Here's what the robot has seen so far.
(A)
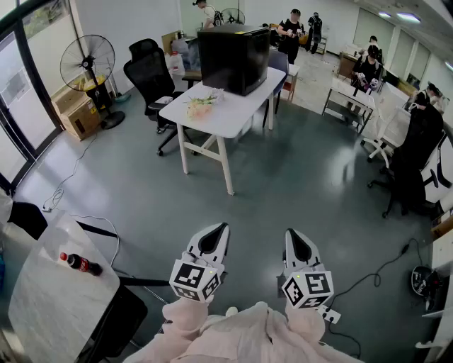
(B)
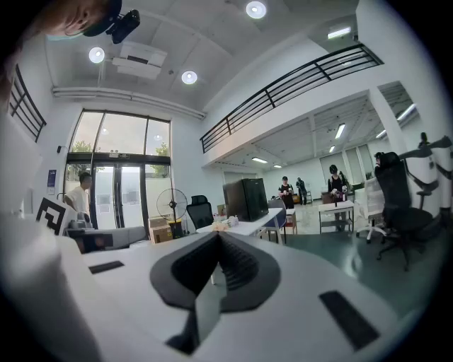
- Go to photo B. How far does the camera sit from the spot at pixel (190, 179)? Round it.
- That's 3.9 m.
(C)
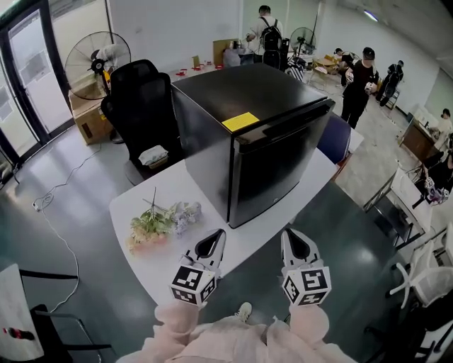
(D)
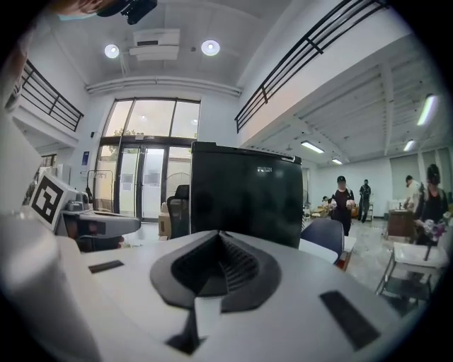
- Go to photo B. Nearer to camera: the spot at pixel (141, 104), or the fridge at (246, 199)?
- The fridge at (246, 199), I think.
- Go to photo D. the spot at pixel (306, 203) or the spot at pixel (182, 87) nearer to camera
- I'd say the spot at pixel (182, 87).
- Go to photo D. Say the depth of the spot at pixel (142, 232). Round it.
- Estimated at 2.1 m.
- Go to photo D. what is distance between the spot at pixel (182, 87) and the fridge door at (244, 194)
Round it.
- 4.7 m or so.
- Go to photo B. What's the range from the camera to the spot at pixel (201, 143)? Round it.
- The spot at pixel (201, 143) sits about 4.6 m away.
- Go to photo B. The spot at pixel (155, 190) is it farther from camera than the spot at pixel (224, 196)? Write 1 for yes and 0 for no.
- 1
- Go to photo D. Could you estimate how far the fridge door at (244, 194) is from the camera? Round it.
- I'd say 0.3 m.
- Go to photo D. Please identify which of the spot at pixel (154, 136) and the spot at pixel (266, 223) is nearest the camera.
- It looks like the spot at pixel (266, 223) is nearer.
